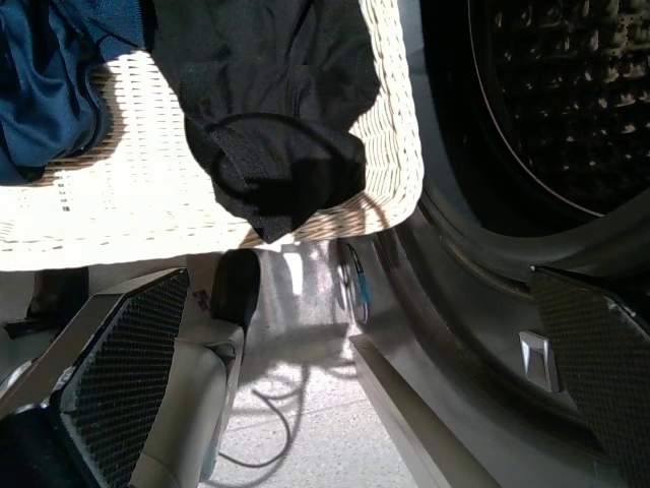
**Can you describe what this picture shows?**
A robot's gripper is beside a pale woven basket holding black and navy blue clothes, next to what looks like an open washing machine or dryer drum, with a speckled floor below.

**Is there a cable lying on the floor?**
Yes, a thin dark cable curves across the floor.

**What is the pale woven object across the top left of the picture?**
A wicker basket

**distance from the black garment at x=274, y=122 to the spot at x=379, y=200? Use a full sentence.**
The straight-line distance between the black garment at x=274, y=122 and the spot at x=379, y=200 is 88 mm.

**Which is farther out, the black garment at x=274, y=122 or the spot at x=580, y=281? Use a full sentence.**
Ranking the black garment at x=274, y=122 and the spot at x=580, y=281 by depth, the farther comes out as the black garment at x=274, y=122.

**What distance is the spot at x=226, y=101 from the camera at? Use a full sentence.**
From where the picture was taken, the spot at x=226, y=101 is about 267 mm away.

